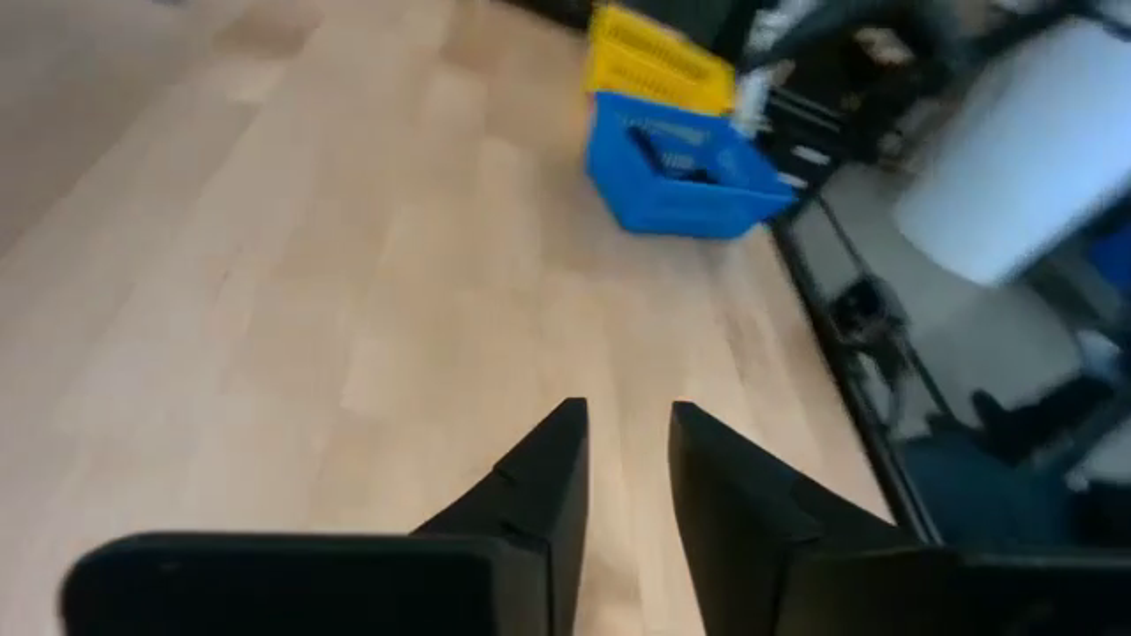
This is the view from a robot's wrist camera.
Width-wise, the blue basket seen at 661,204 comes in at 165mm.
The 3D distance between the blue basket seen at 661,204 and the yellow basket seen at 645,64 comes to 224mm.
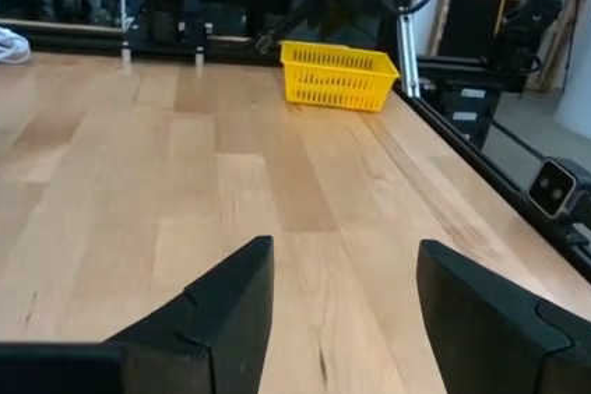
Width-wise, the yellow basket comes in at 140mm.
